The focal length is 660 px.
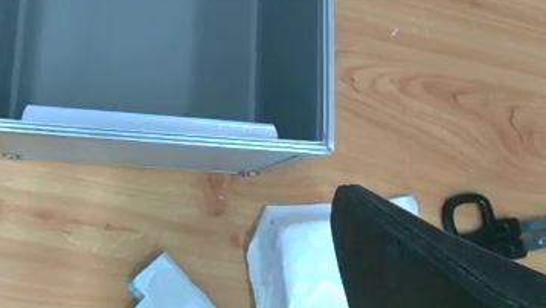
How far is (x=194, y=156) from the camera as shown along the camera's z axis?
0.327 m

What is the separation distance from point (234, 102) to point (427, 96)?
0.130 meters

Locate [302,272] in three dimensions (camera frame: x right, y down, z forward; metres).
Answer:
(0.015, 0.068, 0.396)

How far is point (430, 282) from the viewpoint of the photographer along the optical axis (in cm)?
10.6

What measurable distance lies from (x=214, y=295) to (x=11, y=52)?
0.184 m

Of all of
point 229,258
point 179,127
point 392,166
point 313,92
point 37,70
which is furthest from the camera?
point 392,166

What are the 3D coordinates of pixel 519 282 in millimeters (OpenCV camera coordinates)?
(32, 17, 97)

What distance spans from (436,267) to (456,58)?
0.380 m

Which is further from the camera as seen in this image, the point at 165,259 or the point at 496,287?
the point at 165,259

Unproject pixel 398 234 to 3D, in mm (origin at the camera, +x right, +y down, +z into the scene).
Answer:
(20, 13, 117)

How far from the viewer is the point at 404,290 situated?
0.115 metres

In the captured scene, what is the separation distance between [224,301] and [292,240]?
5.3 centimetres

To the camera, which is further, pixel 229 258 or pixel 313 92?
pixel 229 258

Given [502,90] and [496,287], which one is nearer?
[496,287]

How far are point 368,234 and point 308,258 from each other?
27.1 centimetres

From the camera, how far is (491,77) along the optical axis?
0.468 meters

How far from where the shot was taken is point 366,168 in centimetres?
43.4

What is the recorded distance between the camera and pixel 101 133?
0.272 metres

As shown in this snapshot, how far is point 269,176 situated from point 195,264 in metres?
0.070

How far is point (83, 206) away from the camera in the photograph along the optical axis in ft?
1.240

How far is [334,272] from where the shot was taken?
1.318 feet

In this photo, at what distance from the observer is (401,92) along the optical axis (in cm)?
44.8

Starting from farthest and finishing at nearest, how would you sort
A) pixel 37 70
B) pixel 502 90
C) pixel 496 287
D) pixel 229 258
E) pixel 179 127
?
pixel 502 90 → pixel 229 258 → pixel 37 70 → pixel 179 127 → pixel 496 287
